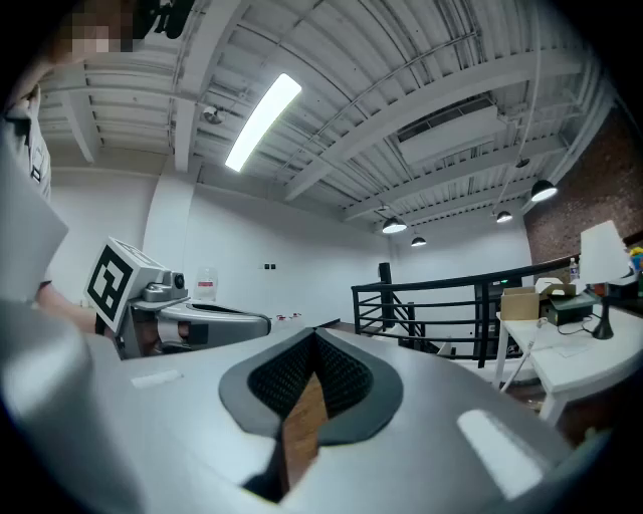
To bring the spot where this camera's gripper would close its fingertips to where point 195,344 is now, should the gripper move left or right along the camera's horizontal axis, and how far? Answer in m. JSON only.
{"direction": "left", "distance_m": 0.099}

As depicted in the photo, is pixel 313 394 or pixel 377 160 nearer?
pixel 313 394

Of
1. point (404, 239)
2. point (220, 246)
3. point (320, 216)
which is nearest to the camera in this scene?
point (220, 246)

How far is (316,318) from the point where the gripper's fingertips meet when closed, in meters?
3.333

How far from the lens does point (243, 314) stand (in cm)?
14.0

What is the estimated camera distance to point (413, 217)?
14.620ft

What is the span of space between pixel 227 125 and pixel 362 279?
4.635 meters

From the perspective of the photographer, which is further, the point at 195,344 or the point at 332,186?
the point at 332,186

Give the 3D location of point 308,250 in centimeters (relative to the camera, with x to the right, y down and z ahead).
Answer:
(-19.4, -7.1, 326.6)

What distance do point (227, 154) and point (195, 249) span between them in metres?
1.543

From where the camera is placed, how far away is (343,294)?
149.98 inches

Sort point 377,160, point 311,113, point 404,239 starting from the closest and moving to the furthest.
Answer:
point 311,113, point 377,160, point 404,239

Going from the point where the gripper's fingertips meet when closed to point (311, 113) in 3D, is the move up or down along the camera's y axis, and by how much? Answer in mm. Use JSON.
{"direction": "up", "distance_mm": 1763}

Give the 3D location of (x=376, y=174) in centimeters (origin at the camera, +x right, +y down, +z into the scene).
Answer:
(116.3, -158.8, 271.6)

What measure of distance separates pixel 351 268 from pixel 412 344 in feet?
8.940

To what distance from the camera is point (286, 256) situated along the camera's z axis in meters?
2.883

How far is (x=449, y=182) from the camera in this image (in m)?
2.261

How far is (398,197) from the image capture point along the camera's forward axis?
3.037m

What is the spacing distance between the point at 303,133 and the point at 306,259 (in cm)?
227.9

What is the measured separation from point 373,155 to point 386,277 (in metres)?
2.176

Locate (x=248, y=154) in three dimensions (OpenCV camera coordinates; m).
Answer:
(-0.718, -1.037, 1.333)

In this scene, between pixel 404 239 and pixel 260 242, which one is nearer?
pixel 260 242

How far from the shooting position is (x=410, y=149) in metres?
1.616

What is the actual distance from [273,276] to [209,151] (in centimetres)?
234.0

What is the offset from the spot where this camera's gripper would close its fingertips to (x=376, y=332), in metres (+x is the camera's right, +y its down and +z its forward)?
(0.713, 0.905, 1.543)

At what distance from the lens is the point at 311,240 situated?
3350 millimetres

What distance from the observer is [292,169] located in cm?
247.1
